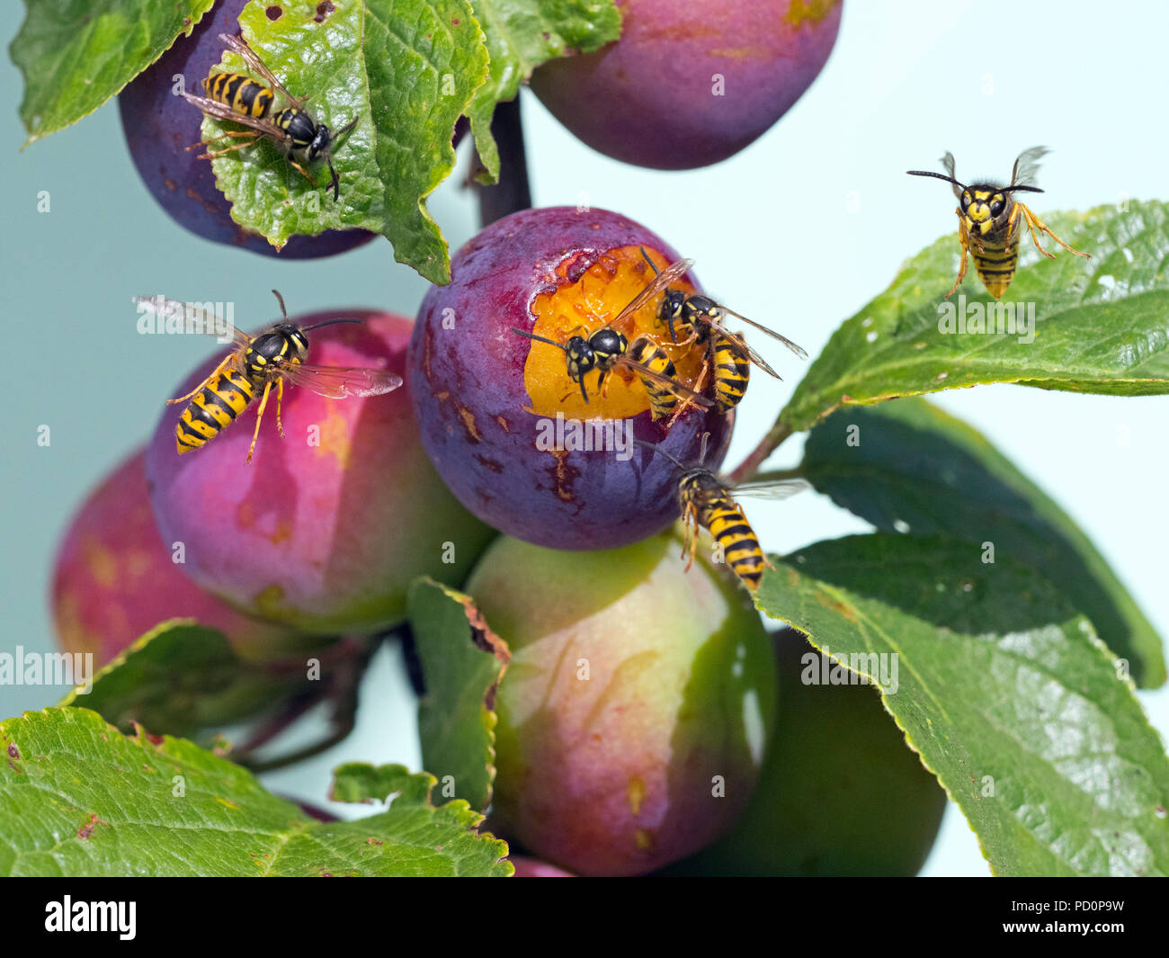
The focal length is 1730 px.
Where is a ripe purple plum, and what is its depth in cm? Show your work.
Position in the image: (315, 496)
Endpoints: (156, 514), (441, 482)
Apparent span = sqrt((441 - 156)^2 + (514 - 482)^2) = 287 px
Physical span: about 3.3 cm
Depth = focal length * physical span / apparent span = 1730 * 3.3 / 287 = 19.9 cm
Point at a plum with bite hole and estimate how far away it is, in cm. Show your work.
Position in the image: (533, 392)
Endpoints: (513, 214), (594, 546)
Apparent span = sqrt((594 - 513)^2 + (546 - 214)^2) = 342 px
Physical span: about 3.4 cm
Depth = focal length * physical span / apparent span = 1730 * 3.4 / 342 = 17.2 cm
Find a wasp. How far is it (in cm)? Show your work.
Position in the image: (256, 373)
Endpoints: (167, 401), (394, 373)
Apparent span = sqrt((394 - 167)^2 + (401 - 373)^2) = 229 px
Physical span: about 2.5 cm
Depth = focal length * physical span / apparent span = 1730 * 2.5 / 229 = 18.9 cm
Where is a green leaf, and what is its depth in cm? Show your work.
Position in the image: (182, 682)
Endpoints: (59, 703), (303, 677)
Apparent span = sqrt((303 - 59)^2 + (703 - 677)^2) = 245 px
Physical span: about 3.0 cm
Depth = focal length * physical span / apparent span = 1730 * 3.0 / 245 = 21.2 cm
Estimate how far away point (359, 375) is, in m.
0.191
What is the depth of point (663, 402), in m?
0.170
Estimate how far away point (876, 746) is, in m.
0.205
